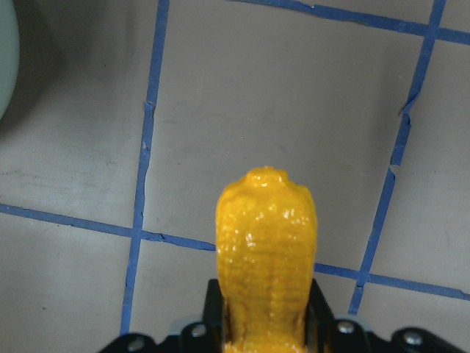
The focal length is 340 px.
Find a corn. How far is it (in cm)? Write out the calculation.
Position in the image: (265, 213)
Opposite edges: (217, 259), (313, 259)
Span in the image = 313 - 217 = 96 px
Physical span ≈ 4.0 cm
Depth = focal length × physical span / span in the image = 340 × 4.0 / 96 = 14.2 cm
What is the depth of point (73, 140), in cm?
33.2
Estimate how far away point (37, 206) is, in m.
0.350
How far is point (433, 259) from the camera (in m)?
0.339
